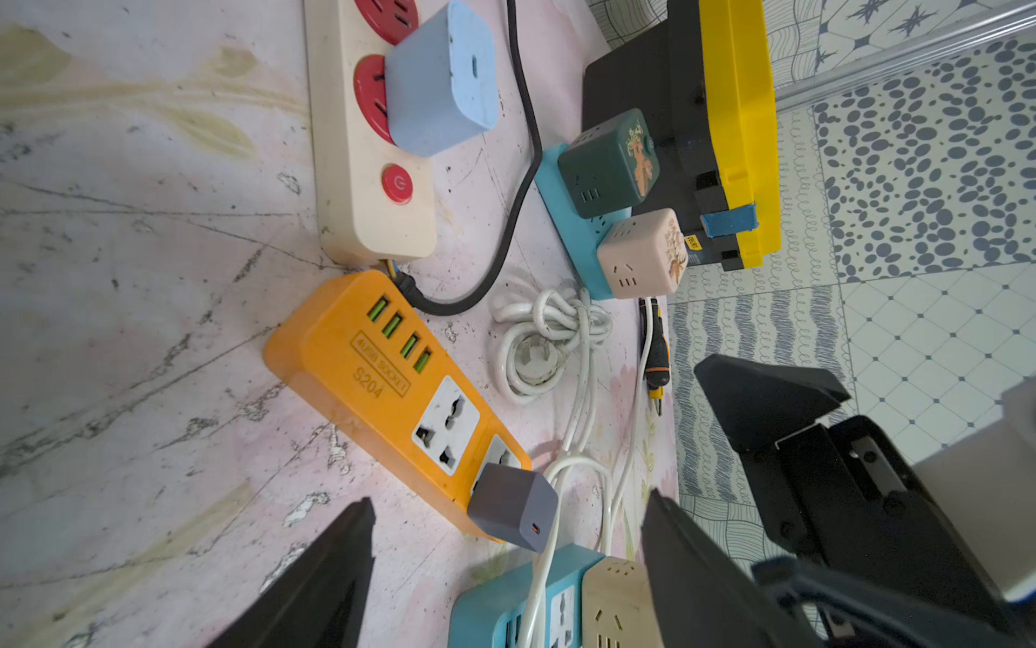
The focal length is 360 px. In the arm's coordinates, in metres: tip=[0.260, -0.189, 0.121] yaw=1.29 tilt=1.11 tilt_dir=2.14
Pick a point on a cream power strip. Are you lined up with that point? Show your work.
Cream power strip: at (375, 194)
Spot straight below the gripper: (314, 482)
Error right in the image ≈ -0.007 m, after correcting for the viewing angle (in raw pixels, the point is right of the landing spot)
Error up in the image ≈ 0.112 m
Image right, in the arm's axes = (cos(yaw), sin(yaw)) = (cos(1.29), sin(1.29)) = (0.277, 0.961)
Image up, in the arm's axes = (-sin(yaw), cos(yaw)) = (-0.961, 0.277)
Move = error right × image right + error up × image up = -0.007 × (0.277, 0.961) + 0.112 × (-0.961, 0.277) = (-0.110, 0.024) m
New position = tip + move = (0.260, -0.189) + (-0.110, 0.024) = (0.150, -0.165) m
Distance to move = √((-0.110)² + 0.024²) = 0.113 m
Lined up (within 0.02 m)? 0.113 ≥ 0.02, so no
